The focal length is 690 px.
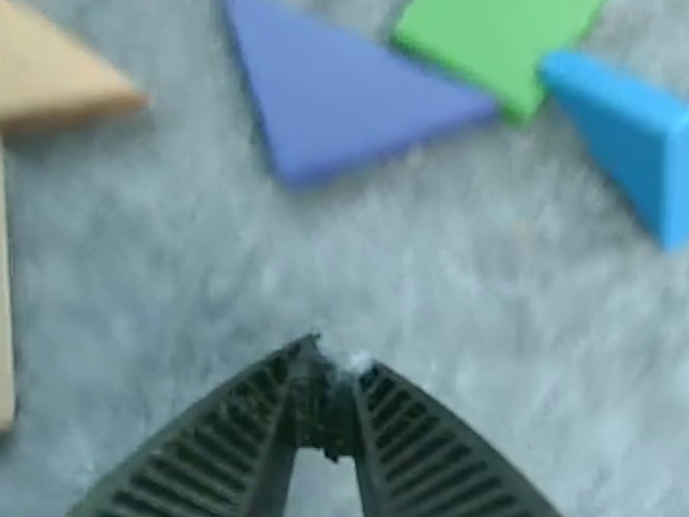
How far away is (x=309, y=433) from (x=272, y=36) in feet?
0.27

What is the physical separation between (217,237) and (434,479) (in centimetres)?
7.6

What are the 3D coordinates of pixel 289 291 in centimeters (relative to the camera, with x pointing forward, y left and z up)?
(14.7, 1.1, -0.7)

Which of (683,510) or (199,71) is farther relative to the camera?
(199,71)

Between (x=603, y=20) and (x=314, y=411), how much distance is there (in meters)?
0.11

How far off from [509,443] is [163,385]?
71mm

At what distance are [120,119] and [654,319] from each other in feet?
0.40

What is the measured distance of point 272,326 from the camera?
146 mm

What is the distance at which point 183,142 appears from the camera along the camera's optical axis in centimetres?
15.4

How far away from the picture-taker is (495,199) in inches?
5.81

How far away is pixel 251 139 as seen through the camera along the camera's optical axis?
0.502 ft

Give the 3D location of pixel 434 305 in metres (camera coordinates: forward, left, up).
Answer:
(0.145, -0.019, -0.010)

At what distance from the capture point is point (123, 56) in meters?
0.16

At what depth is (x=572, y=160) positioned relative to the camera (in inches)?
5.82

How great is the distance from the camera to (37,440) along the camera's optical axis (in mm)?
145

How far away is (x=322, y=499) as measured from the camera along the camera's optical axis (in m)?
0.14

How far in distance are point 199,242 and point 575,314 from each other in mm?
81

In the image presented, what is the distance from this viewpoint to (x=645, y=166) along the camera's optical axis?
13.2cm

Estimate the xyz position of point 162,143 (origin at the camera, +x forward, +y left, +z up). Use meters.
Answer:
(0.154, 0.040, 0.025)

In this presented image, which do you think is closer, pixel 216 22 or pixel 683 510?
pixel 683 510
